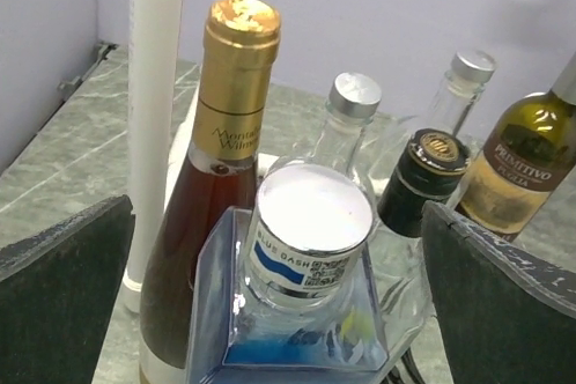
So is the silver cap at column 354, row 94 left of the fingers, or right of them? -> From the hand's current position, the silver cap at column 354, row 94 is to the right.
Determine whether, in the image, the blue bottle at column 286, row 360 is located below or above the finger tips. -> The blue bottle at column 286, row 360 appears below the finger tips in the image.
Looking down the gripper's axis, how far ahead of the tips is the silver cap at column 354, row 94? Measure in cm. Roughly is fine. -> To be level with the silver cap at column 354, row 94, the gripper must still advance 15 centimetres.
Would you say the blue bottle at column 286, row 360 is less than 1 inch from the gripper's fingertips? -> No.
